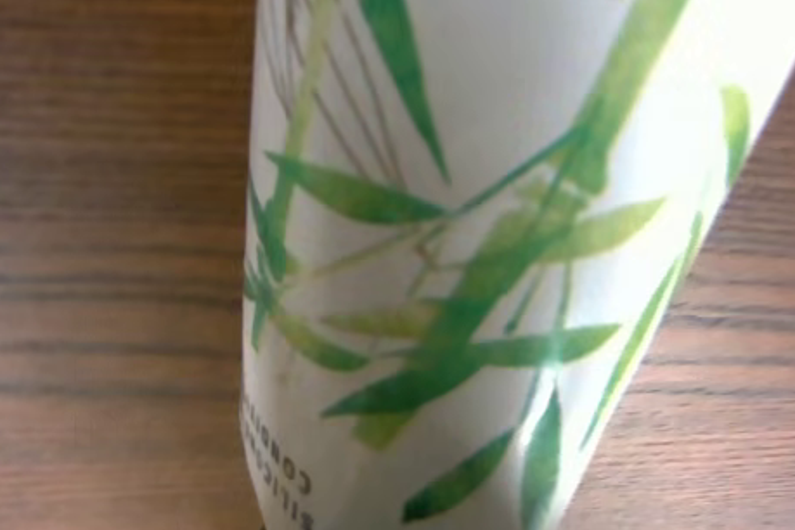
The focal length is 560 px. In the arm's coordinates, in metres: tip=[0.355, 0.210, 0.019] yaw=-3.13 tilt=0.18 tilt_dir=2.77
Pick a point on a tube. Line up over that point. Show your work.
Tube: at (506, 127)
Going straight down, the gripper lands at: (371, 400)
Error right in the image ≈ 0.009 m
Error up in the image ≈ 0.064 m
Image right, in the arm's axes = (cos(yaw), sin(yaw)) = (cos(-3.13), sin(-3.13)) = (-1.000, -0.012)
Image up, in the arm's axes = (-sin(yaw), cos(yaw)) = (0.012, -1.000)
Move = error right * image right + error up * image up = 0.009 * (-1.000, -0.012) + 0.064 * (0.012, -1.000) = (-0.008, -0.064) m
Target = tip + move = (0.355, 0.210) + (-0.008, -0.064) = (0.347, 0.146) m
Distance to move = sqrt((-0.008)^2 + (-0.064)^2) = 0.064 m
Already lined up (within 0.02 m)? 0.064 >= 0.02, so no
